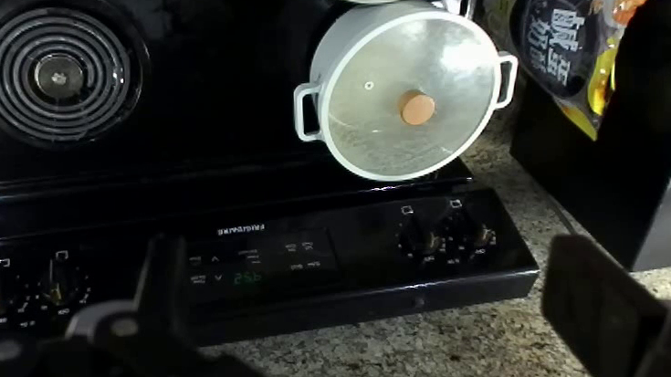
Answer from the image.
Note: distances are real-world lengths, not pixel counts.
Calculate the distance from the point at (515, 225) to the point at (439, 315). Looks like 229 millimetres.
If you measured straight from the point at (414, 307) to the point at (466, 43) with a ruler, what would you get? It's about 354 millimetres.
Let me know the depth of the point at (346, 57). Approximately 802 millimetres.
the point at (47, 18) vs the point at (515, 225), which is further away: The point at (515, 225) is more distant.
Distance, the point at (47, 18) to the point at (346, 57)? My estimate is 361 millimetres.
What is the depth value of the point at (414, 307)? The camera is 933 millimetres from the point at (414, 307).
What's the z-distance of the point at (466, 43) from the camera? Around 874 millimetres.
